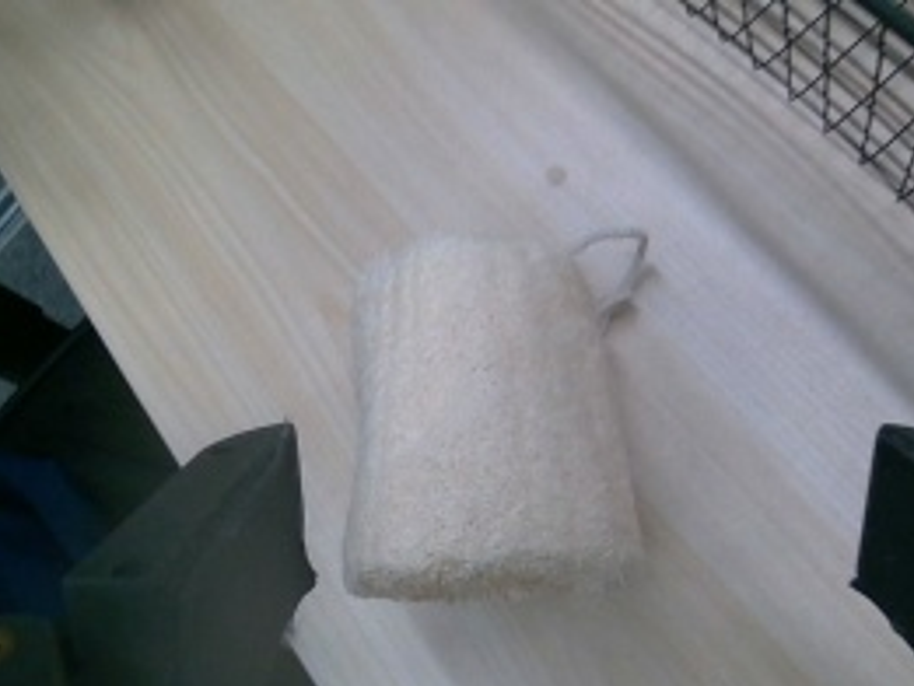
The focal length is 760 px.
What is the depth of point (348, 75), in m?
0.26
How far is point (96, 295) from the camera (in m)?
0.27
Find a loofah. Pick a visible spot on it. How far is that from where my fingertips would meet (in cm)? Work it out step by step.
Where the fingertips would meet: pixel (573, 463), depth ≈ 11.2 cm
Loofah: pixel (488, 421), depth ≈ 15.3 cm
Ahead = object depth - fingertip depth = 15.3 - 11.2 = 4.1 cm
Right of the fingertips ≈ -1.4 cm
Down from the fingertips ≈ -0.6 cm
Total distance = sqrt(ahead^2 + right^2 + down^2) = sqrt(4.1^2 + (-1.4)^2 + (-0.6)^2) = 4.4 cm
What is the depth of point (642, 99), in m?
0.22
